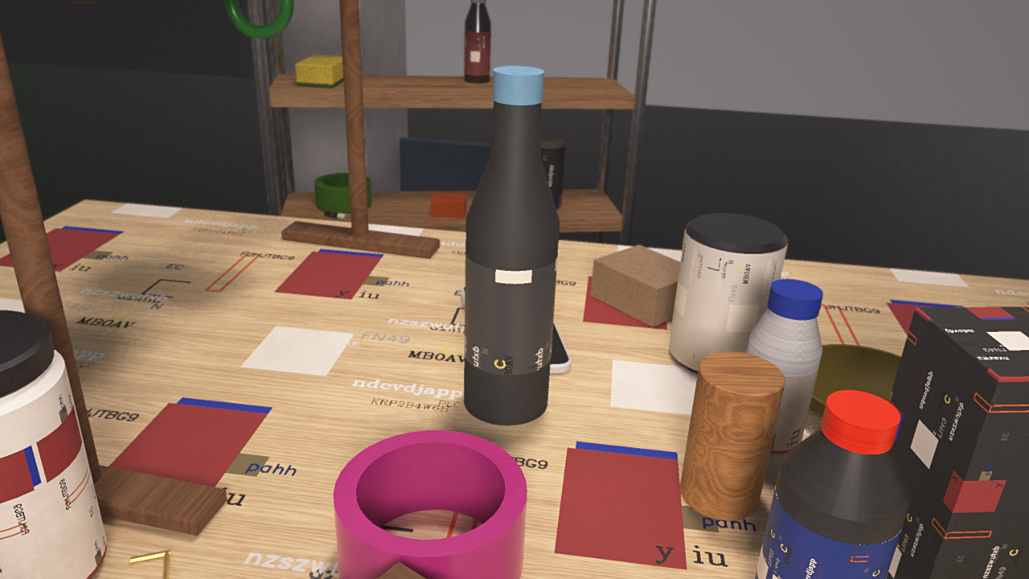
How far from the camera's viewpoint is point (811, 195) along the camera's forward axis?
10.884 feet

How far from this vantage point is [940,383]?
0.378 meters

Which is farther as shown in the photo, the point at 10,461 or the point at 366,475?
the point at 366,475

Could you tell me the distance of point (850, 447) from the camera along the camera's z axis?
342 millimetres

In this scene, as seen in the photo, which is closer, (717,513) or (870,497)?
(870,497)

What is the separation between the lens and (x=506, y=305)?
0.504m

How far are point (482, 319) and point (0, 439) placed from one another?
10.53 inches

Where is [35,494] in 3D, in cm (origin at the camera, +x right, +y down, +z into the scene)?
(-21.6, 9.2, 36.1)

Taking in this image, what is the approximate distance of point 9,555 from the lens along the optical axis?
0.362 m

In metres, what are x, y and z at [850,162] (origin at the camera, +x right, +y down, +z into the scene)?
(1.591, -0.599, 3.783)

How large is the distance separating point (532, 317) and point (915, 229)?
289.8 centimetres

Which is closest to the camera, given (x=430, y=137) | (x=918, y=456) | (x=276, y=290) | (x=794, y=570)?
(x=794, y=570)

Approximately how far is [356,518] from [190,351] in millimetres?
293

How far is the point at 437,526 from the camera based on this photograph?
45.3cm

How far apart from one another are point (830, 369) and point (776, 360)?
153 millimetres

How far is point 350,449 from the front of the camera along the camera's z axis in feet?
1.683

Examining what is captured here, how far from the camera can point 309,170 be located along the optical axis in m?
2.451
